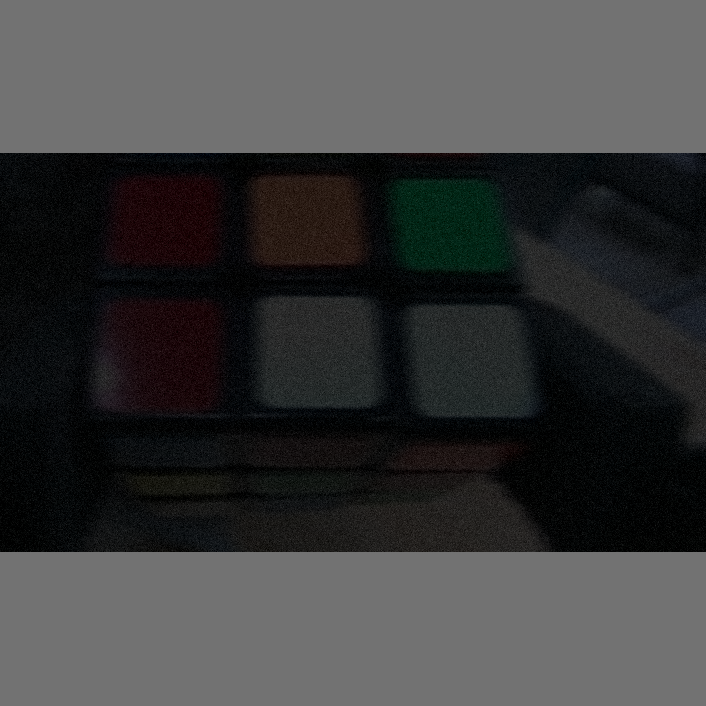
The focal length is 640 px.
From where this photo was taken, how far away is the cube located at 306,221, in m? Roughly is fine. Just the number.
0.09

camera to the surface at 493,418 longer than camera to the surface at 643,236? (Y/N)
N.

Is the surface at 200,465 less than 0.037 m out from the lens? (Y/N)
N.

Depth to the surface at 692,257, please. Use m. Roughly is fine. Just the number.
3.02

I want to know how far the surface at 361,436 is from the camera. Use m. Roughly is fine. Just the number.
0.08

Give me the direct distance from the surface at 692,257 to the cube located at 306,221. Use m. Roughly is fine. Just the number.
3.31

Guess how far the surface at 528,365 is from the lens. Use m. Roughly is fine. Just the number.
0.08

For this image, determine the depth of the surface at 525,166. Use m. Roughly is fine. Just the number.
1.81

